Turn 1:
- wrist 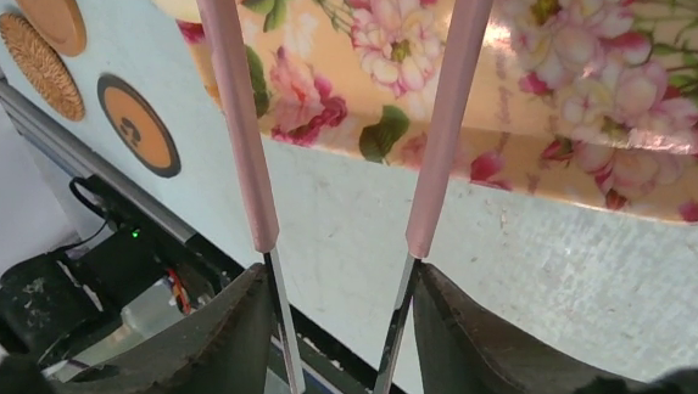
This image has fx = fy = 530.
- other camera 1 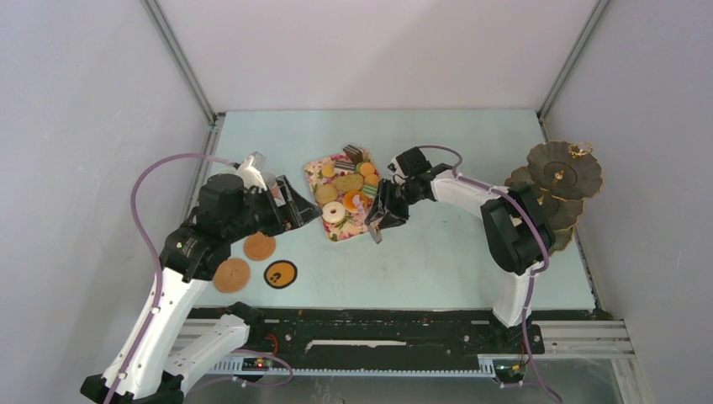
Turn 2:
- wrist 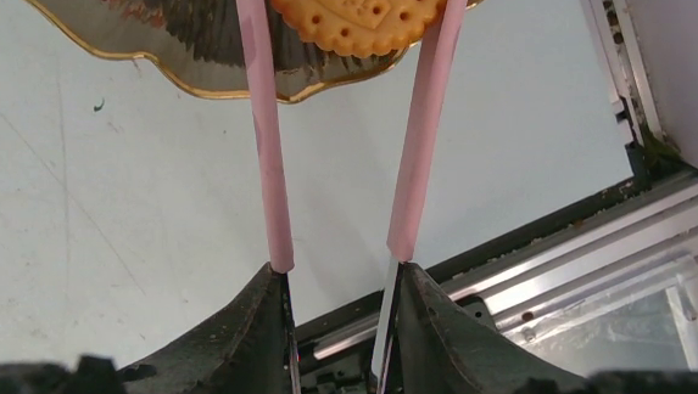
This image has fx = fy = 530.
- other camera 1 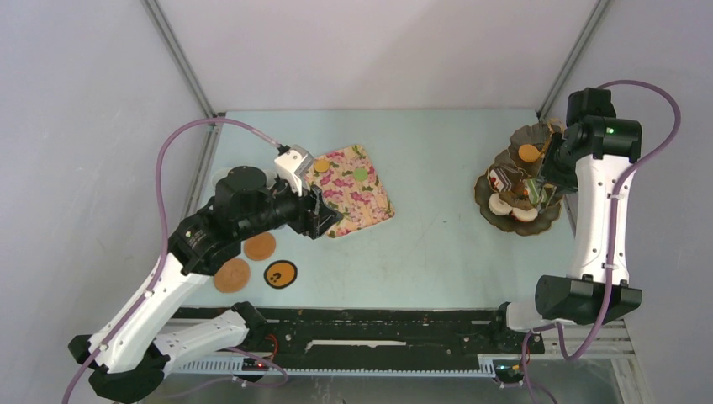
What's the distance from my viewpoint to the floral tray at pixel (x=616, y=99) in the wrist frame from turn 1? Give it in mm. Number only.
134
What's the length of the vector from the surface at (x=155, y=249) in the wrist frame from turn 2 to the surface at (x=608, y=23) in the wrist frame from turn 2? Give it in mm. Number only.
417
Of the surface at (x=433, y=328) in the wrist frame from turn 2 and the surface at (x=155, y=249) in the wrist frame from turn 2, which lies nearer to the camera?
surface at (x=433, y=328) in the wrist frame from turn 2
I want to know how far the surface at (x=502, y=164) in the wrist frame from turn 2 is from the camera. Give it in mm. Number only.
441
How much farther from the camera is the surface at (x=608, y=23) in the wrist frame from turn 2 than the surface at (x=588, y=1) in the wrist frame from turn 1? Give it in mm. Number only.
291
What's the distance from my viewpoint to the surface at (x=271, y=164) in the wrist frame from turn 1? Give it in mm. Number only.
280
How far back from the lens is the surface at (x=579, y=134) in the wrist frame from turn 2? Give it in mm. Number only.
434
